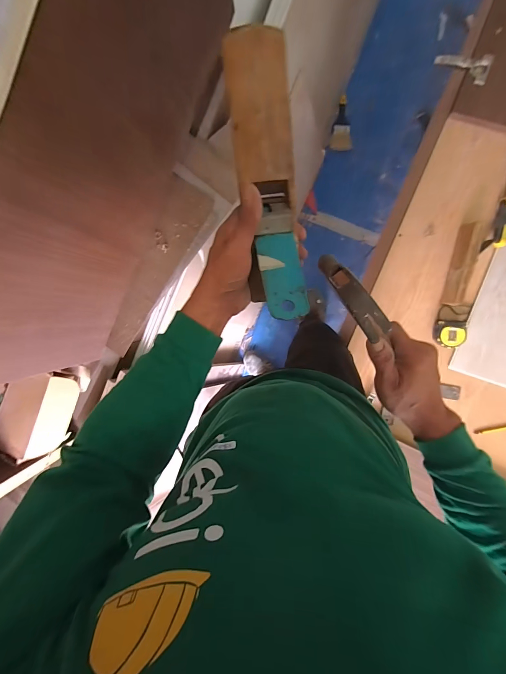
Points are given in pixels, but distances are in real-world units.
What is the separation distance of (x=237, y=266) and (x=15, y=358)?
1.457ft

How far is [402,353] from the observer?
0.37 metres

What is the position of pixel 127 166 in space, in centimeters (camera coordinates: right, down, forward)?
(-21.8, -29.7, 52.9)

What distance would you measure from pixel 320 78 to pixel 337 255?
645 millimetres

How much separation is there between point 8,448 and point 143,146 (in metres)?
0.68

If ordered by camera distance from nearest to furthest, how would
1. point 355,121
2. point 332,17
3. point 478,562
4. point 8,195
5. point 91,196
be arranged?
point 478,562
point 8,195
point 91,196
point 332,17
point 355,121

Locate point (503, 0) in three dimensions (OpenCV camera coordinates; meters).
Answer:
(0.574, -0.770, 0.695)

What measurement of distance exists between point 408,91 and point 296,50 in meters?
0.66

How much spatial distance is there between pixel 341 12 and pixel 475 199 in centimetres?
87.2

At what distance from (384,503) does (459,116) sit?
3.006ft

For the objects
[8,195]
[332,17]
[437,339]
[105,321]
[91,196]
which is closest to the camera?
[8,195]

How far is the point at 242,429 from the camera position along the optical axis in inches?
13.55

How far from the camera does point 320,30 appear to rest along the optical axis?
979mm

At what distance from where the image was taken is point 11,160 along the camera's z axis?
34.4cm

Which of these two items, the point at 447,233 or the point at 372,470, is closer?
the point at 372,470

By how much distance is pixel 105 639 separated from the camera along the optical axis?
16.1 cm

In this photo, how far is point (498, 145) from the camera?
736 mm

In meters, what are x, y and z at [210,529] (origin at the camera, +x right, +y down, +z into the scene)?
(-0.029, 0.133, 0.211)

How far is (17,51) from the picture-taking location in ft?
0.99

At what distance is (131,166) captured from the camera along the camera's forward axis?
0.54 metres

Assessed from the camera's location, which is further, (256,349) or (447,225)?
(256,349)

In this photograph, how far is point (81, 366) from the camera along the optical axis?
702mm

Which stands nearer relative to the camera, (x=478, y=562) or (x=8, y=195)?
(x=478, y=562)
